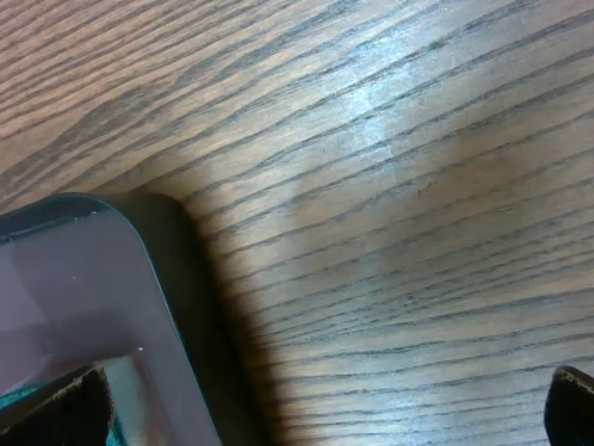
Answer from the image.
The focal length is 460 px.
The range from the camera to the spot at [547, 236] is 15.6 cm.
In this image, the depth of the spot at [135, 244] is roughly 19.7 cm.
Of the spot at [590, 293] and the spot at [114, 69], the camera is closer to the spot at [590, 293].
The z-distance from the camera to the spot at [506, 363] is 17.0 cm.
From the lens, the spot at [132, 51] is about 18.1 cm away.
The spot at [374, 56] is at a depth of 15.8 cm.
